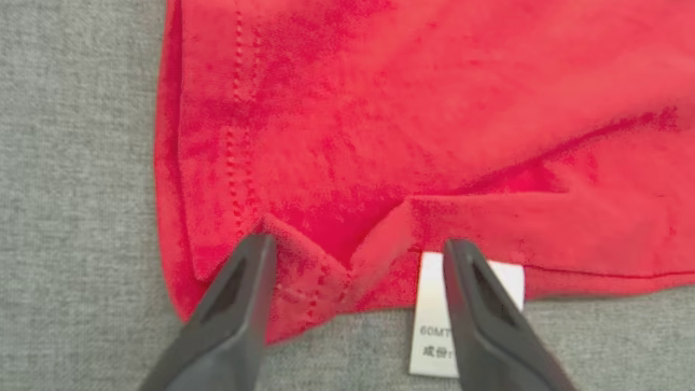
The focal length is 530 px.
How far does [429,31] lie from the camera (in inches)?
6.23

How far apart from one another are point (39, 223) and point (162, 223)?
2.5cm

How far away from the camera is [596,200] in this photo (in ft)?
0.497

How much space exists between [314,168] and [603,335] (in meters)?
0.099

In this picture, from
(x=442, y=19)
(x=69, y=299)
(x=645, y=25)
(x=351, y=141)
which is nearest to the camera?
(x=69, y=299)

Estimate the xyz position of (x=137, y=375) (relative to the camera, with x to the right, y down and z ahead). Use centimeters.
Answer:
(-4.5, 3.8, 10.7)

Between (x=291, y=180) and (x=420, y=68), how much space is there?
0.054 metres

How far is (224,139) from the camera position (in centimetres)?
12.3

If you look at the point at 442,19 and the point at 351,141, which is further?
the point at 442,19

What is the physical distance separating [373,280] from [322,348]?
0.020 meters

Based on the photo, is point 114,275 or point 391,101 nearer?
point 114,275

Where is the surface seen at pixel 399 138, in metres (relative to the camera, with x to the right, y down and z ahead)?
(0.014, -0.015, 0.139)

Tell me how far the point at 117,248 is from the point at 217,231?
21 mm

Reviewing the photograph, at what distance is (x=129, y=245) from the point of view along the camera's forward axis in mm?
112

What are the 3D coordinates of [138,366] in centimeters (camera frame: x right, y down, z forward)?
(-4.4, 3.6, 10.8)

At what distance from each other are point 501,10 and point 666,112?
0.065 metres

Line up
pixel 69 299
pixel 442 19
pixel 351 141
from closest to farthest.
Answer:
pixel 69 299 < pixel 351 141 < pixel 442 19

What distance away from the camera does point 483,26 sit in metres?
0.167

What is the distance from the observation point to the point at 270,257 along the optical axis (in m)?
0.099

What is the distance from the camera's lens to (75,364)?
0.104m

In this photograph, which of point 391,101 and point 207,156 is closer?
point 207,156

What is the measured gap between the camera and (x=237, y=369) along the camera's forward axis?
0.078 metres

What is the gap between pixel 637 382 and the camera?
156 mm
